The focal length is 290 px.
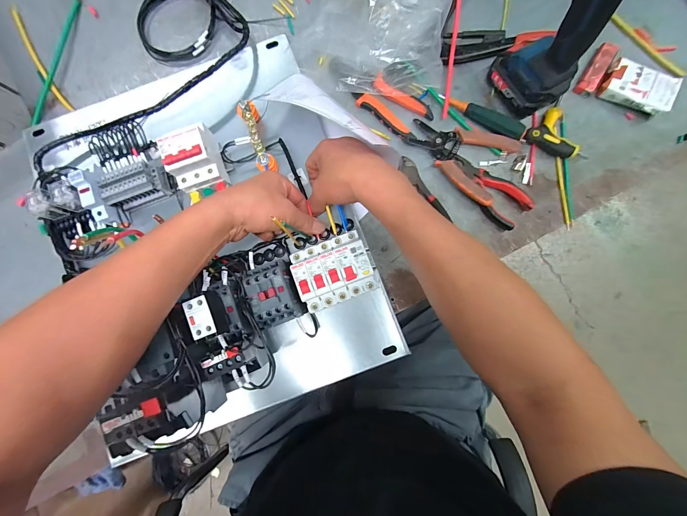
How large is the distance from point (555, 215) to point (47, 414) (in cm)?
56.1

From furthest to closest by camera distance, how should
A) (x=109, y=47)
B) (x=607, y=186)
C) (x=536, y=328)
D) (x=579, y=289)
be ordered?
(x=579, y=289), (x=109, y=47), (x=607, y=186), (x=536, y=328)

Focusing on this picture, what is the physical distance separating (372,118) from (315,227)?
19.0 cm

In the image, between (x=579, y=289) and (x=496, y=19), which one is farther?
(x=579, y=289)

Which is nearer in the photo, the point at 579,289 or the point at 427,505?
the point at 427,505

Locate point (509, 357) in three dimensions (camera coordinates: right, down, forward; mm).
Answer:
(140, 84, 249)

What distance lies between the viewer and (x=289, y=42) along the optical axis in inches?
17.47

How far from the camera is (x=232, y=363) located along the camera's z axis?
30.2 centimetres

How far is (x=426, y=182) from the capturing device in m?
0.428

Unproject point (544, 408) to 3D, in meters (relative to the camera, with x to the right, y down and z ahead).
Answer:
(0.159, 0.119, 0.233)

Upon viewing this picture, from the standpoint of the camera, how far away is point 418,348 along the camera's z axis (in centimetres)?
50.3

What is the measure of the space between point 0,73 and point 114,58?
6.47 inches

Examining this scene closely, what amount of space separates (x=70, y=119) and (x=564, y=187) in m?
0.740

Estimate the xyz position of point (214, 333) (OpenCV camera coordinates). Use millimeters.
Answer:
(-128, 75, 292)

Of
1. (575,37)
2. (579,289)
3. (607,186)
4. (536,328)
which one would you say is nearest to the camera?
(536,328)

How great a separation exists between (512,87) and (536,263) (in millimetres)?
805

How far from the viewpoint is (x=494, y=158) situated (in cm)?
42.4

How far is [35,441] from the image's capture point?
17.9cm

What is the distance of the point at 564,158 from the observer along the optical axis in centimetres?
41.6

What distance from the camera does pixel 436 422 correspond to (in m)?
0.443

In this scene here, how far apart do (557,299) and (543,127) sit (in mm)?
826

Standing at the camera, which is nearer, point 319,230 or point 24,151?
point 319,230

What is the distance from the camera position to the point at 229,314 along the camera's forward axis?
32.9cm
